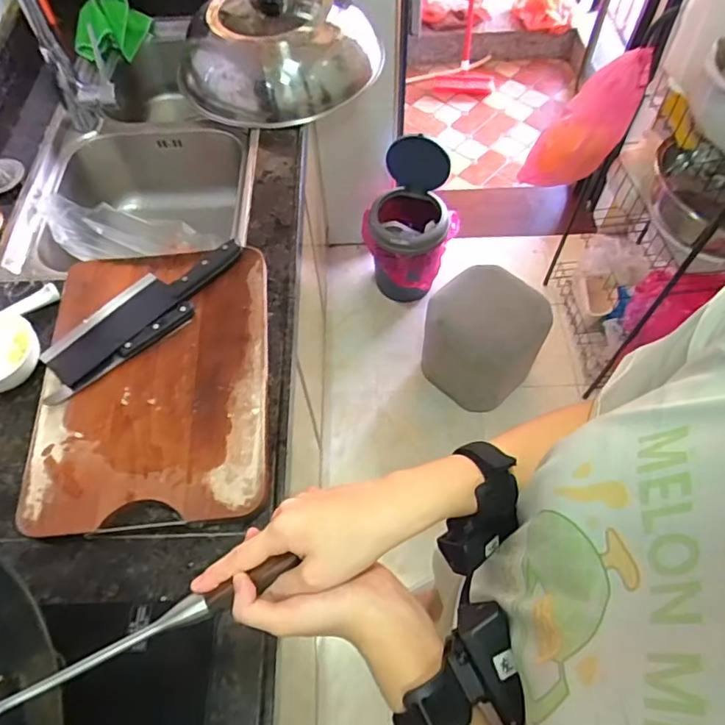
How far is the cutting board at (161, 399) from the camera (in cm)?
70.0
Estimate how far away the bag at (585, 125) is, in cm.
131.1
